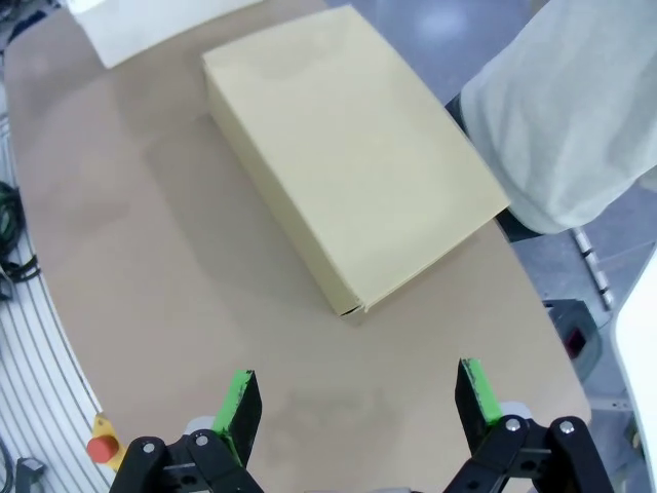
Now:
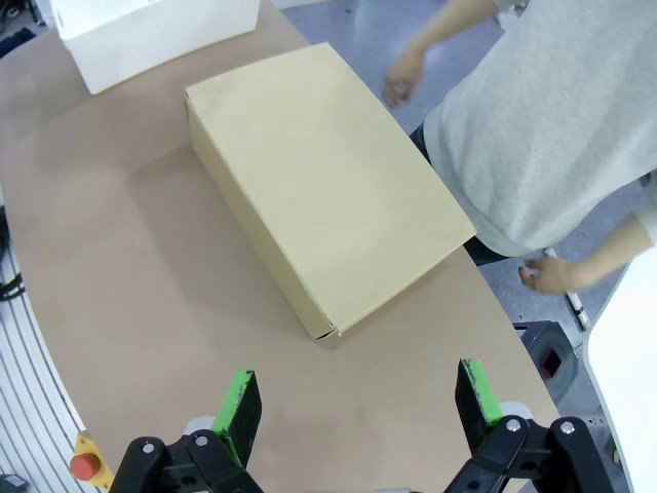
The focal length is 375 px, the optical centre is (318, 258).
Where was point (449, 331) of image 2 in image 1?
[479, 308]
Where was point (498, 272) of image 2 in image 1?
[528, 248]
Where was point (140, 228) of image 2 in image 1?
[158, 202]
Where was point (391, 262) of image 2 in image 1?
[422, 235]
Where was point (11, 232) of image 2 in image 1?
[26, 212]
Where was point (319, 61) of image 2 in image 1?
[343, 26]
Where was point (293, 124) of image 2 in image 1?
[317, 90]
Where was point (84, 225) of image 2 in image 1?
[101, 200]
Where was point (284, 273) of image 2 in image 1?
[309, 246]
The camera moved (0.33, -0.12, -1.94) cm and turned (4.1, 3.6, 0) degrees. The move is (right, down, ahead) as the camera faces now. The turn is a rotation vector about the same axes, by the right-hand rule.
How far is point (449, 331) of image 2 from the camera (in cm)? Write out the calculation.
In image 1: (479, 308)
Lens distortion: too large to triangulate
Estimated depth ≈ 46.6 cm
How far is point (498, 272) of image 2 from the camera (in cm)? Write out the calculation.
In image 1: (528, 248)
Lens distortion: too large to triangulate
Estimated depth ≈ 152.5 cm
